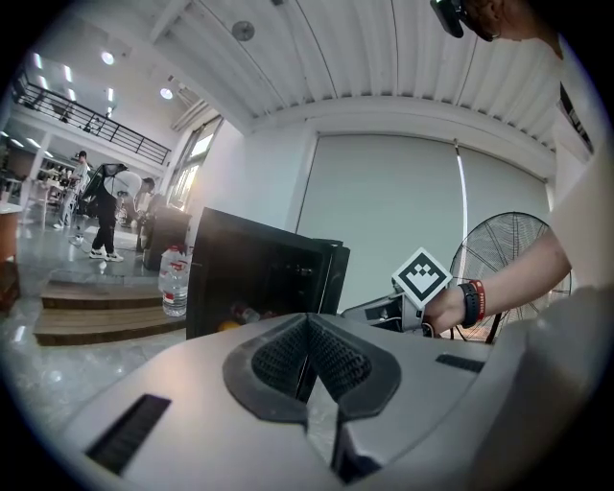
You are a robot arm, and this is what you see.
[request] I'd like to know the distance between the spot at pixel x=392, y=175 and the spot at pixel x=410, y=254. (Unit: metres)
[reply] Around 0.89 m
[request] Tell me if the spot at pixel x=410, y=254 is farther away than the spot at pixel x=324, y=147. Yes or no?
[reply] No
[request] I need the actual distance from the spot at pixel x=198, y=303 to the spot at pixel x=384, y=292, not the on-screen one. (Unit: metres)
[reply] Around 1.53 m
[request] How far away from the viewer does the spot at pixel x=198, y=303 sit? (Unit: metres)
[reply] Around 0.25 m
